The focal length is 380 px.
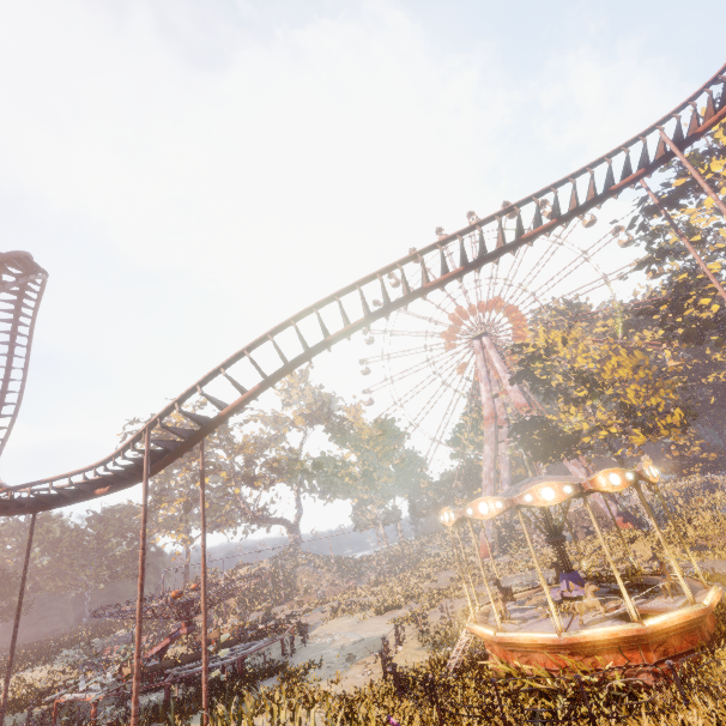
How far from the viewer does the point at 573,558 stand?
106 feet

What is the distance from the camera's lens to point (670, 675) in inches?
383

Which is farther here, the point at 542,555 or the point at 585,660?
the point at 542,555

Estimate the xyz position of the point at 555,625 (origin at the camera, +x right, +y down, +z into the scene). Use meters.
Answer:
(5.87, 8.02, 11.91)

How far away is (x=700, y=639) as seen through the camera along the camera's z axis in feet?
34.3

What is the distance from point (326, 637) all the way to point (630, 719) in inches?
733

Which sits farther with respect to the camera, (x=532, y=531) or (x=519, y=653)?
(x=532, y=531)

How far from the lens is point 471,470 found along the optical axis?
58.1m

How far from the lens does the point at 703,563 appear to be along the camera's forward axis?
2342 centimetres

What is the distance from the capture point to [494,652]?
1278cm

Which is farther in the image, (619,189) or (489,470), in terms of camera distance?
(489,470)

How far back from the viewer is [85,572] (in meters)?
63.3

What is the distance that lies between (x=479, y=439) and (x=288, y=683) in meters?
50.9

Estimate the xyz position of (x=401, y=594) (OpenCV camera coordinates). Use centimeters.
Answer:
(297, 1769, 2969)

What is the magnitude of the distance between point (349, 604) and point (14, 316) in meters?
34.7

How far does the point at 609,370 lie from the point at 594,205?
20.8m

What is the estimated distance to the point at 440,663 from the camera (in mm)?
14348

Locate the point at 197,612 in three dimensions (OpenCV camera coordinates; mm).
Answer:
(-10155, 15256, 23694)

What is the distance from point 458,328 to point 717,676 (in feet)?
170

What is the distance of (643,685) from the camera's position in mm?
9936

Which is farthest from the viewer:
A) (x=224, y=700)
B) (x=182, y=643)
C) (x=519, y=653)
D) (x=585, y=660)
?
(x=182, y=643)

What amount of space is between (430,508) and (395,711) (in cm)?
7153

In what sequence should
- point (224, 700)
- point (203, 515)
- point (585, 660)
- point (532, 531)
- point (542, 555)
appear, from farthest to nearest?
point (532, 531) → point (542, 555) → point (224, 700) → point (203, 515) → point (585, 660)
